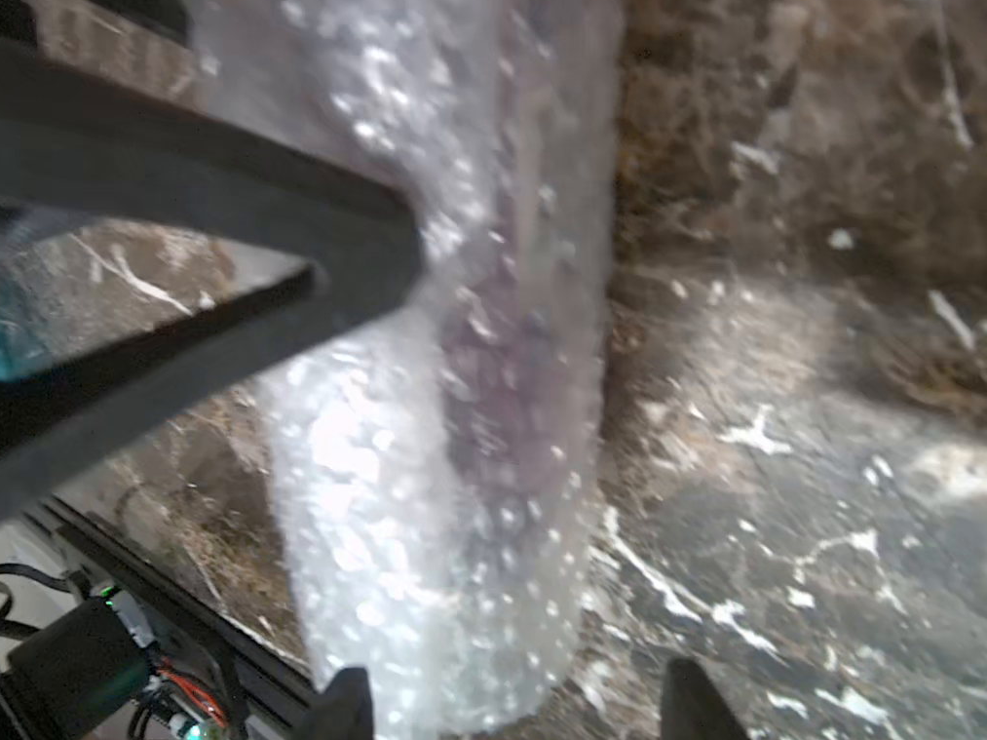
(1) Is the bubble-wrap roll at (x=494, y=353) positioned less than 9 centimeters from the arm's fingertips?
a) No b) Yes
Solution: b
